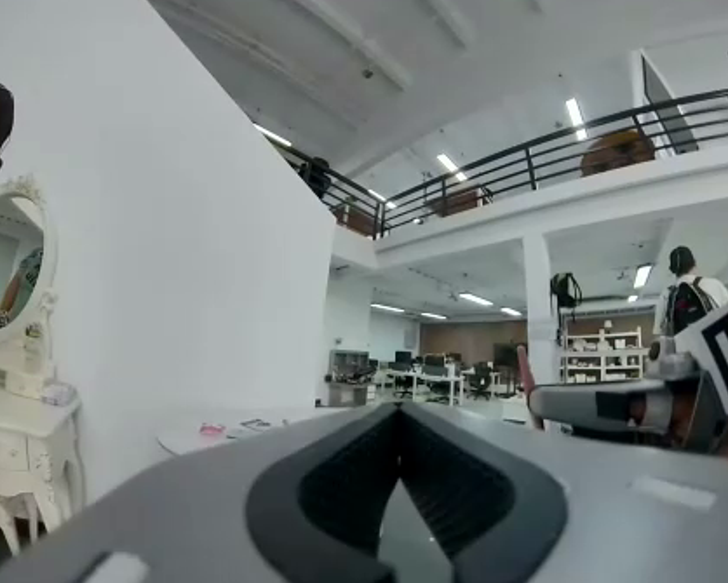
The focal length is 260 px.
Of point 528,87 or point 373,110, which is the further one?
point 373,110

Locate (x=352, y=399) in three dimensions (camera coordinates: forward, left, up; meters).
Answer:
(4.873, 0.243, -2.063)

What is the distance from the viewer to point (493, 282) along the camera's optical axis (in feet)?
16.23

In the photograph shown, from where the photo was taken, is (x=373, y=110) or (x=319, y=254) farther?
(x=373, y=110)

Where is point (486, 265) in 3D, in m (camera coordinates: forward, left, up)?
(4.156, -2.086, 0.442)

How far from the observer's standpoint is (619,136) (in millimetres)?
1960

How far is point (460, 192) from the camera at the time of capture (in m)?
3.45

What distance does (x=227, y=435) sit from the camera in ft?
3.10

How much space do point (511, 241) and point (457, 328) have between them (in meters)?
4.18

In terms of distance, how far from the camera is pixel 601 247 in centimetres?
271.2

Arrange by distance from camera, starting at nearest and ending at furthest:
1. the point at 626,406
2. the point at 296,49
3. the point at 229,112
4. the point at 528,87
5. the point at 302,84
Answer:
the point at 626,406 < the point at 229,112 < the point at 528,87 < the point at 296,49 < the point at 302,84

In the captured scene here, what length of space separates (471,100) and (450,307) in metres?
4.36

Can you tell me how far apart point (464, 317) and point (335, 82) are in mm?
6126

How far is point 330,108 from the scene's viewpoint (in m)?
5.16

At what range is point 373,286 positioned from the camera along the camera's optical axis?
232.36 inches

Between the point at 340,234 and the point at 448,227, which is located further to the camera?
the point at 340,234

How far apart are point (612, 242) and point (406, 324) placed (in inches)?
187.03

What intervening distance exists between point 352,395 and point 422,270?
273.0cm

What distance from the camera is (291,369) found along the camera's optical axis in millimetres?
1568

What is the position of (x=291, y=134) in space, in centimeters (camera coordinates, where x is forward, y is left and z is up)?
(617.2, 195.9, 402.5)

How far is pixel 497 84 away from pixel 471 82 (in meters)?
0.52

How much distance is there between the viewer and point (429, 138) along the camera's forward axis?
19.092 ft

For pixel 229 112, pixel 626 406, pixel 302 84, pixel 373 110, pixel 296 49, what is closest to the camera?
pixel 626 406
